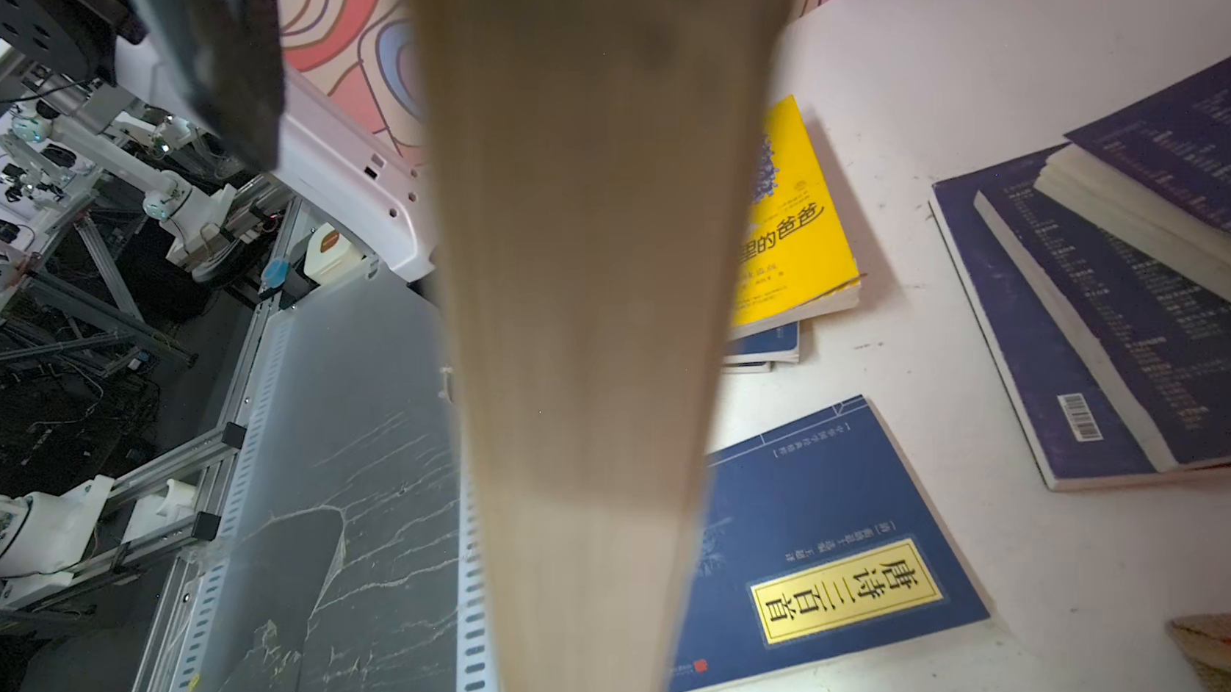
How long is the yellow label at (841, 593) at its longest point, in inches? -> 3.7
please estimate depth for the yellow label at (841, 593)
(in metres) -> 0.286
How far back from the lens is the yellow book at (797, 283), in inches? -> 13.7
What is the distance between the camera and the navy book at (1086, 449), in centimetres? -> 25.4
